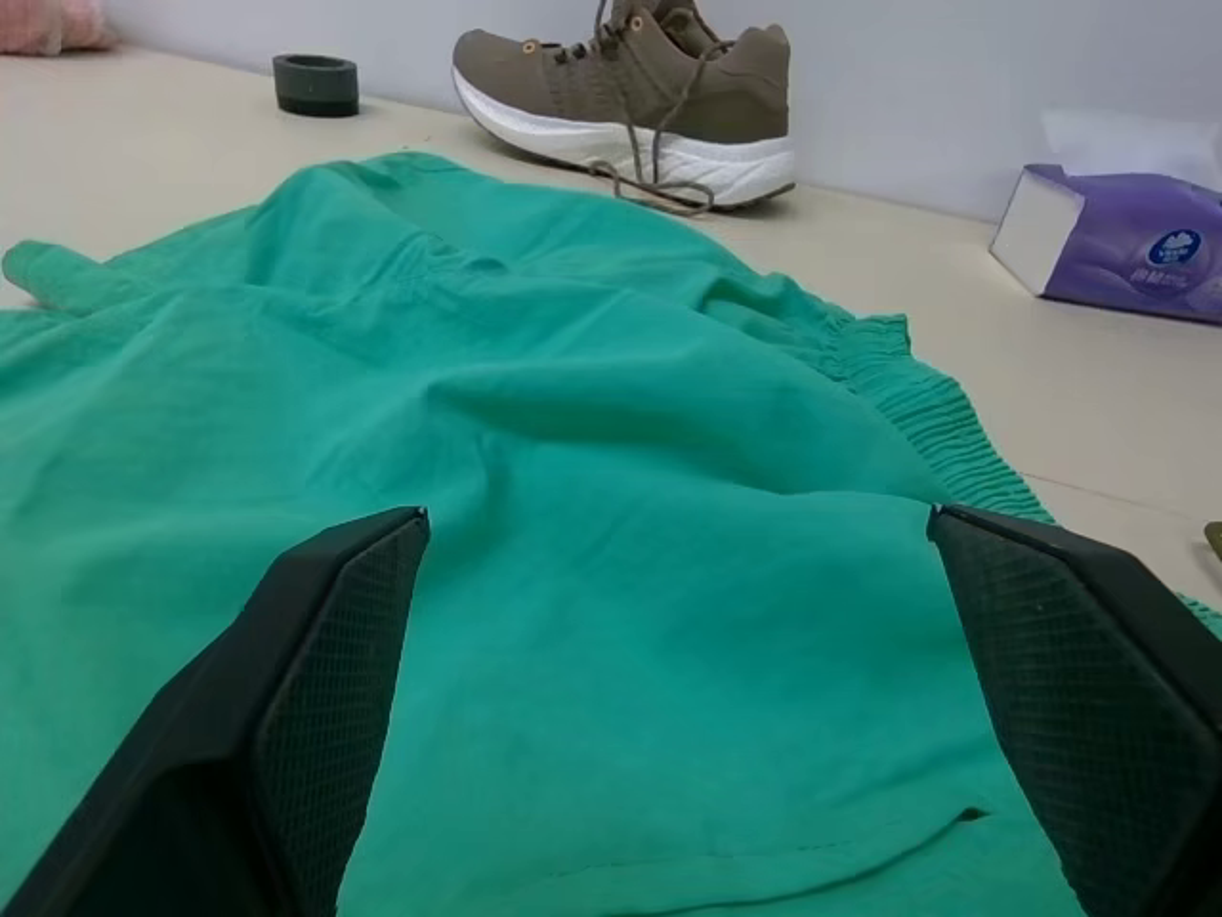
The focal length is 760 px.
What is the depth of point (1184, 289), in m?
0.45
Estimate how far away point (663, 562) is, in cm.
19.4
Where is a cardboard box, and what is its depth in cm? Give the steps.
Pixel: (1131, 243)
Edges: (1103, 305), (1121, 177)
Size in pixels = √((1121 - 1103)² + (305 - 177)²) = 129 px
Physical size ≈ 7.4 cm
Depth = focal length · physical size / size in pixels = 760 · 7.4 / 129 = 43.6 cm
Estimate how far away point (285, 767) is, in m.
0.06
